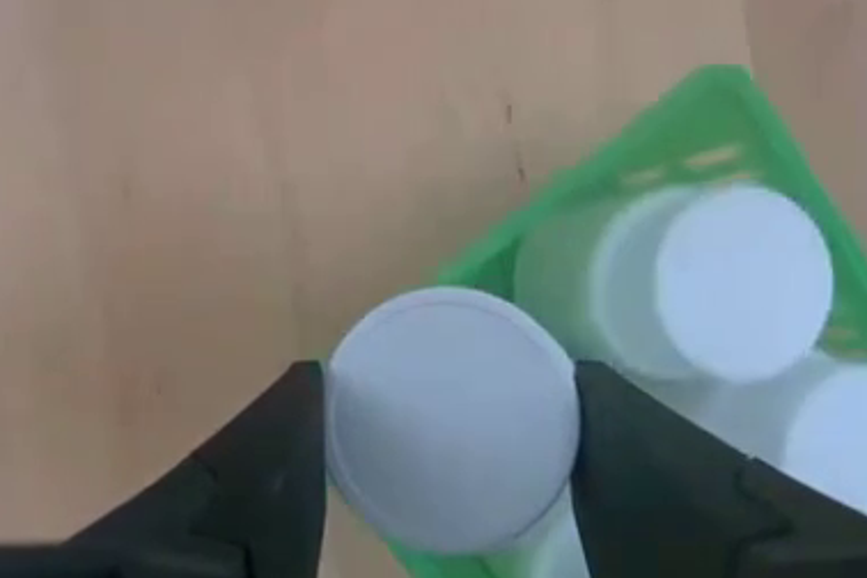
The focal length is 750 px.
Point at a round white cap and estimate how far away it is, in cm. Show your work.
Position in the image: (452, 420)
Edges: (448, 287), (456, 553)
Apparent size = sqrt((456 - 448)^2 + (553 - 287)^2) = 266 px
Real size: about 3.5 cm
Depth = focal length * real size / apparent size = 750 * 3.5 / 266 = 9.9 cm
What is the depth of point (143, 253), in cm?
19.0
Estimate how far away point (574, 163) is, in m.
0.205
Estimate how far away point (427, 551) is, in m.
0.096
